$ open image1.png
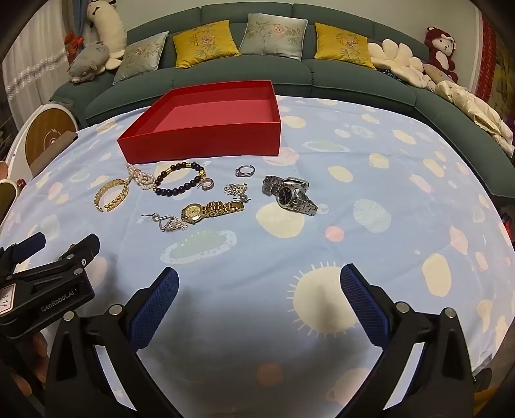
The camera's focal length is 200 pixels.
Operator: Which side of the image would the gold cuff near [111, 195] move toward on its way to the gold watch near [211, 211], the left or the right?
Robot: Right
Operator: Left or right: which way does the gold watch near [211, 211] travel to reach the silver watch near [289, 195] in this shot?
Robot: Right
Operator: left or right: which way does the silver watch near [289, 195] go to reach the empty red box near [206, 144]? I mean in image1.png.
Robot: Left
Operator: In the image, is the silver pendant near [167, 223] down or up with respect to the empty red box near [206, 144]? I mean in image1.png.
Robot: Down
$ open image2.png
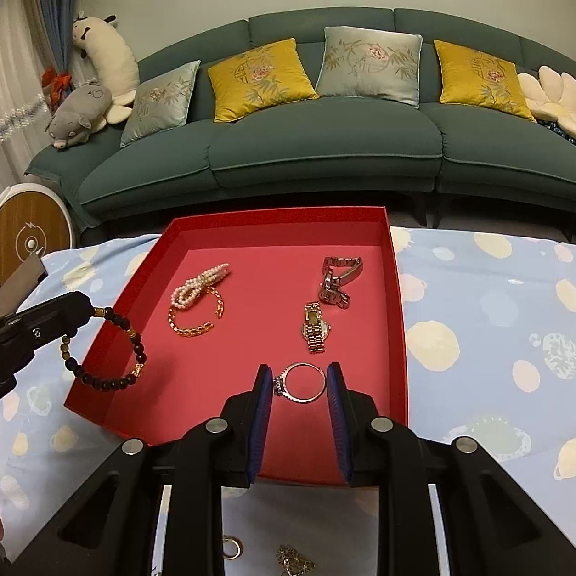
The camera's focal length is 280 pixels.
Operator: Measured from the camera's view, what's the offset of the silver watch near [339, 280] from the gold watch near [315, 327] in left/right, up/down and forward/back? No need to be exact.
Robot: Right: 0.02 meters, then up: 0.04 meters, then forward: 0.03 meters
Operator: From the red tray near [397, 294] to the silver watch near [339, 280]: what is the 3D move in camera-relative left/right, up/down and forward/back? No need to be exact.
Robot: Left: 0.03 meters, then up: 0.01 meters, then forward: 0.07 meters
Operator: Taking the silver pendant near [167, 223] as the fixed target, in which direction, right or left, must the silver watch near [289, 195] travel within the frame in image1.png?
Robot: Left
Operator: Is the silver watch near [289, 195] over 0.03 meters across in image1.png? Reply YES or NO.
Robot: YES
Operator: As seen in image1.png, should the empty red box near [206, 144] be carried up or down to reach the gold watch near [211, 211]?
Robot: Down
